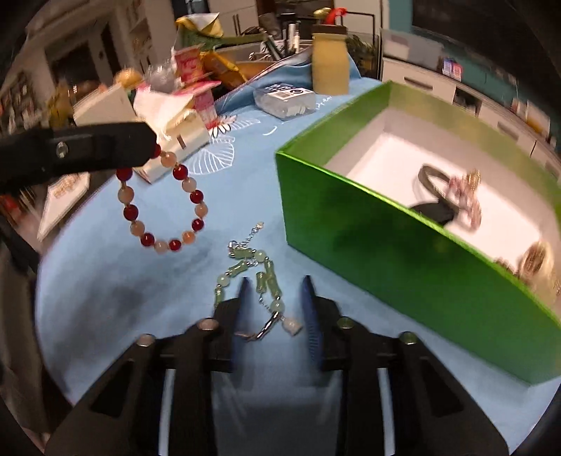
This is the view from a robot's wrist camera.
Q: How far is the point at (439, 134) from me, looking through this camera?
A: 0.175 meters
Q: Camera-to-point at (374, 318) range?
A: 0.111 meters
Q: Estimate the distance from the camera to the point at (231, 57).
A: 0.354 meters
Q: Who's closer to the camera, the point at (338, 60) or the point at (424, 268)?
A: the point at (424, 268)
Q: How far is the point at (439, 134) from the point at (374, 318)?
A: 0.212 meters
Q: Farther one, the point at (242, 68) or the point at (193, 133)?
A: the point at (242, 68)
